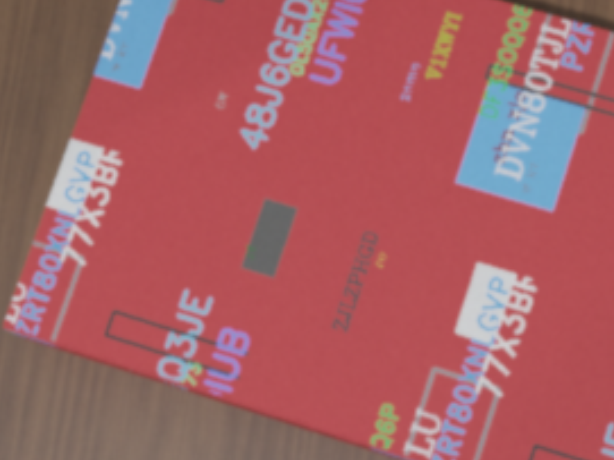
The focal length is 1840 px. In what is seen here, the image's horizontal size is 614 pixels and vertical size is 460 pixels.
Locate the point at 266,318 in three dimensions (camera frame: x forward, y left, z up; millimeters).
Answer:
(575, 13, -28)

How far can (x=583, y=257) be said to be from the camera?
22.18 inches

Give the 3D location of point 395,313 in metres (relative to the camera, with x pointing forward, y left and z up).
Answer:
(0.569, -0.027, -0.026)

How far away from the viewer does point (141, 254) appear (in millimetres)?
585

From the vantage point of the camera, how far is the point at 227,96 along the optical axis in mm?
592

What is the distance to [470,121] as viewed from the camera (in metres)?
0.578

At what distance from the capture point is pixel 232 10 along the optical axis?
597 mm

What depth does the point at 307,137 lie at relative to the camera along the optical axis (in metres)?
0.585

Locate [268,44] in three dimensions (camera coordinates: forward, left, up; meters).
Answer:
(0.593, 0.012, 0.060)

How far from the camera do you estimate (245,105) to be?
23.23 inches

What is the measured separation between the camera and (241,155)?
0.587m

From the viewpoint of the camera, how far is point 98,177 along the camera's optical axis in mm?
593
